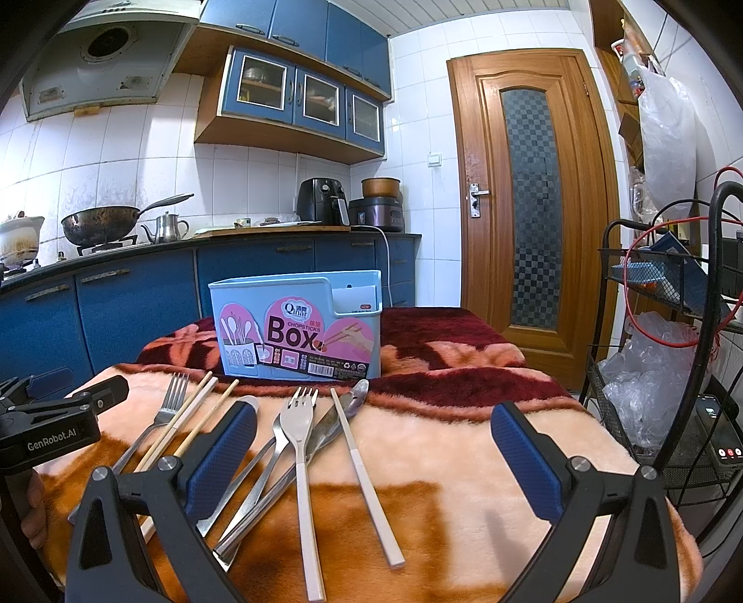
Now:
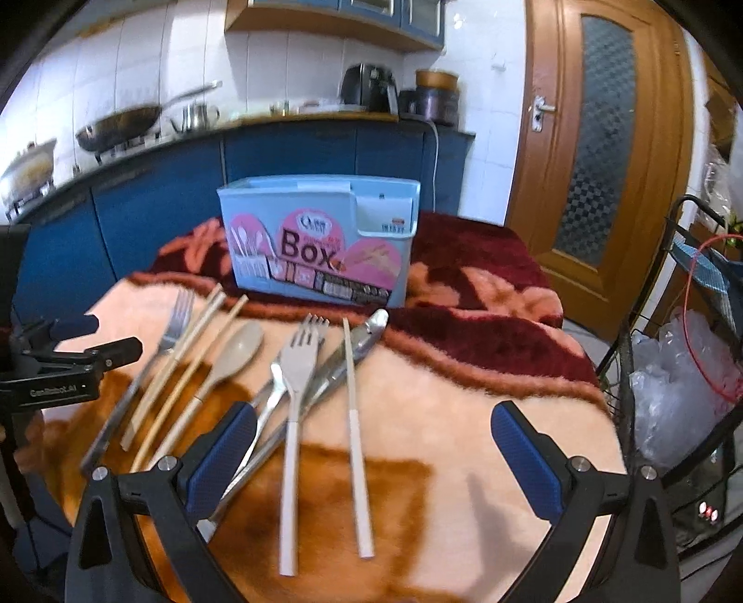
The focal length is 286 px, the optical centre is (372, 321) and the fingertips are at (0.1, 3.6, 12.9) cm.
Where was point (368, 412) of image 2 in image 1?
[366, 455]
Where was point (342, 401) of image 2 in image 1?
[341, 449]
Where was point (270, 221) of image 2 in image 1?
[257, 310]
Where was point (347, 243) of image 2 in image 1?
[326, 325]
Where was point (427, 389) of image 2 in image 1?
[416, 430]
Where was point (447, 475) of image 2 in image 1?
[452, 489]
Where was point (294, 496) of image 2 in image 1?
[311, 524]
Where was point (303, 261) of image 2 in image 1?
[287, 344]
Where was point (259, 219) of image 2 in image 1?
[247, 308]
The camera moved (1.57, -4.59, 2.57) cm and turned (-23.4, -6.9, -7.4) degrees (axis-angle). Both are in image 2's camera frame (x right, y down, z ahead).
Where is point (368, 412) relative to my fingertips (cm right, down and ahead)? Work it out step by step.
In image 1: (366, 455)
Lens distortion: too large to triangulate
Estimated depth: about 17.4 cm
Right of the camera: about -0.3 cm
Down from the camera: about 5.7 cm
Offset = (right, down, depth) - fingertips = (-0.3, 5.7, 17.4) - (0.1, 3.6, 12.9) = (-0.4, 2.1, 4.5) cm
Between the fingers? no
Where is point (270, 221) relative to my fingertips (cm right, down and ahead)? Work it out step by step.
In image 1: (257, 310)
Lens distortion: too large to triangulate
Estimated depth: about 23.2 cm
Right of the camera: about -9.1 cm
Down from the camera: about -9.0 cm
Offset = (right, down, depth) - fingertips = (-9.1, -9.0, 23.2) - (0.1, 3.6, 12.9) = (-9.2, -12.6, 10.3) cm
Between the fingers? no
